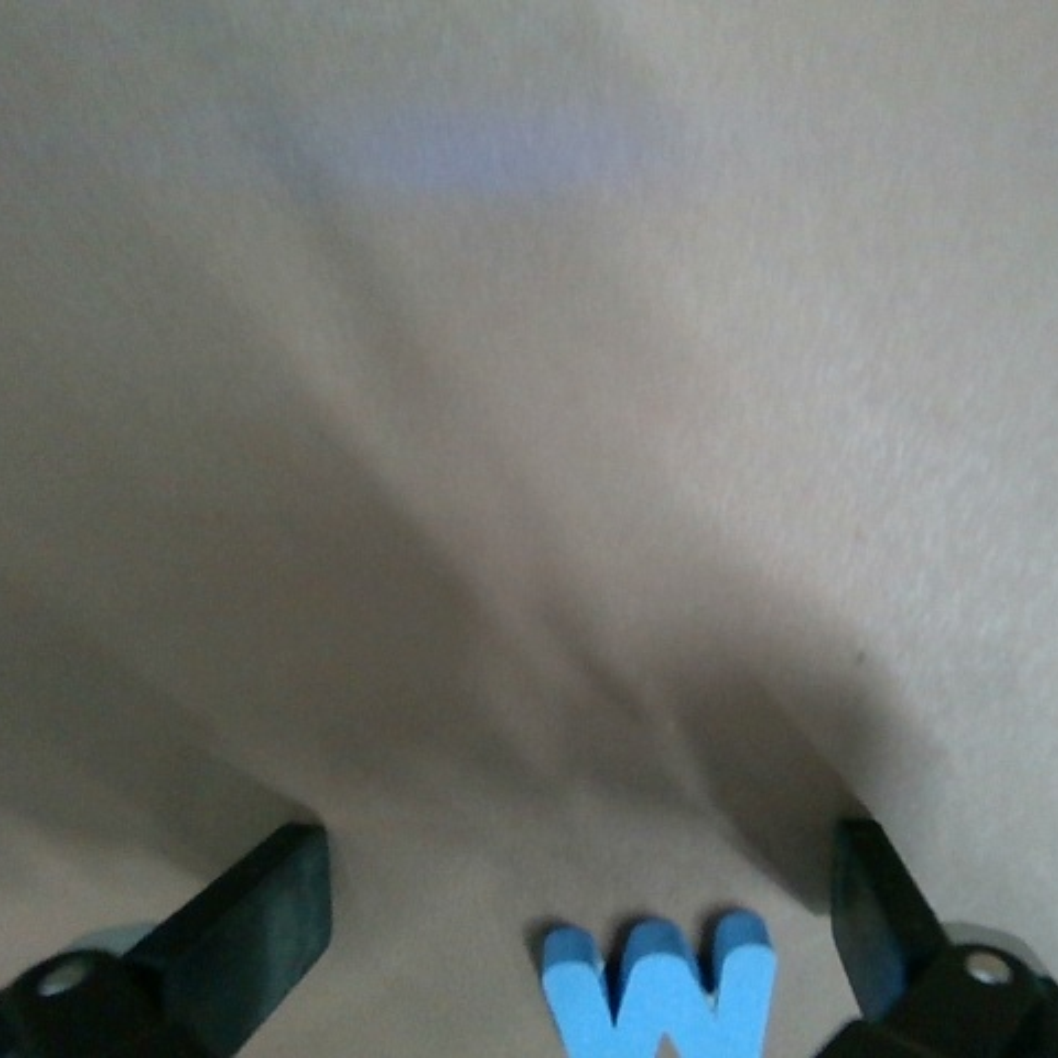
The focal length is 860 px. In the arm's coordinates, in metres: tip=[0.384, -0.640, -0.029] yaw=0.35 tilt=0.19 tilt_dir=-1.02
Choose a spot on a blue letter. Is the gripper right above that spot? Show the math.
Blue letter: pixel (660, 992)
Going straight down, the gripper lands at: (581, 861)
Error right in the picture ≈ 0.013 m
Error up in the picture ≈ -0.005 m
Picture right, in the arm's axes = (cos(yaw), sin(yaw)) = (cos(0.35), sin(0.35)) = (0.939, 0.343)
Picture up, in the arm's axes = (-sin(yaw), cos(yaw)) = (-0.343, 0.939)
Move = error right × picture right + error up × picture up = 0.013 × (0.939, 0.343) + (-0.005) × (-0.343, 0.939) = (0.014, 0.000) m
Target = tip + move = (0.384, -0.640) + (0.014, 0.000) = (0.398, -0.640) m
Length of the move = √(0.014² + 0.000²) = 0.014 m
Lined up (within 0.02 m)? 0.014 < 0.02, so yes
